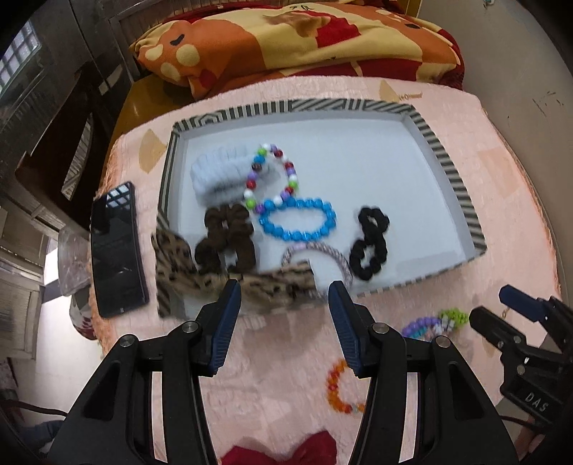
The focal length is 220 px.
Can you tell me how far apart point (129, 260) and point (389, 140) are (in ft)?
1.141

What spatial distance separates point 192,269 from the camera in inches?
6.14

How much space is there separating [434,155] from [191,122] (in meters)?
0.314

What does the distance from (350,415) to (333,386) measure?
40 millimetres

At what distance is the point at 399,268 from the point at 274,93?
0.871 feet

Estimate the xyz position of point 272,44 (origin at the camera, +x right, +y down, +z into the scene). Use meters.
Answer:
(-0.015, -0.254, 0.215)

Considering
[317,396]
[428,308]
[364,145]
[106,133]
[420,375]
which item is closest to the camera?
[420,375]

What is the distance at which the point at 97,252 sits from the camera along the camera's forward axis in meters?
0.193

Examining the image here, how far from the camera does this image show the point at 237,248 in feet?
0.600

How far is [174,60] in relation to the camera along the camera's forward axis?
0.645 ft

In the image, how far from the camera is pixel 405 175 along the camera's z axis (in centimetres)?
23.3

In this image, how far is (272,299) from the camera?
17.1 cm

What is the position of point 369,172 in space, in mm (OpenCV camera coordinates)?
(98, -70, 233)

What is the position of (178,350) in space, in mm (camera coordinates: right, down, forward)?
(-36, 40, 62)

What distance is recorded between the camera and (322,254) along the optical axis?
19.9cm

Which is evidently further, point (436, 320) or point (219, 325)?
point (436, 320)

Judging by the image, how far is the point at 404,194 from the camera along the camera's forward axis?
224 millimetres

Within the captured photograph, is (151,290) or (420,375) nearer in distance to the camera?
(420,375)

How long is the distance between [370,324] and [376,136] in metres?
0.255

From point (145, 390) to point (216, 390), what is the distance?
5.44 inches

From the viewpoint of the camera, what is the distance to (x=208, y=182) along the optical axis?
0.184 meters

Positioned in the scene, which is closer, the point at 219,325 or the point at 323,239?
the point at 219,325

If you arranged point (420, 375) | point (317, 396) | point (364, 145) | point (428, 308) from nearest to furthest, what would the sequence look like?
point (420, 375) < point (317, 396) < point (428, 308) < point (364, 145)
